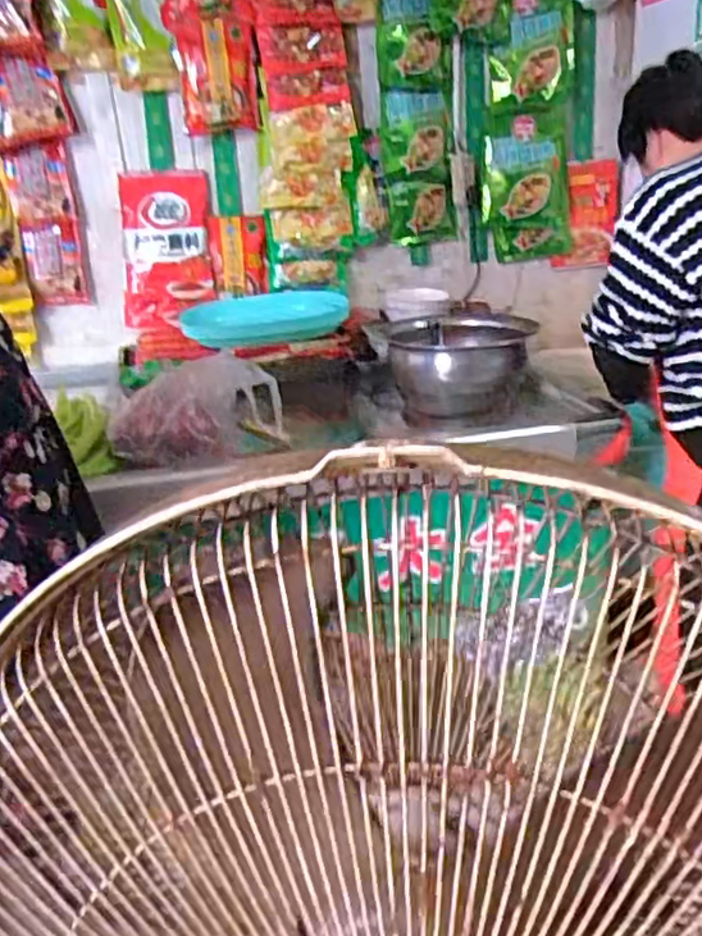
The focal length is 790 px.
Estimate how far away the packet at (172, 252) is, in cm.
180.0
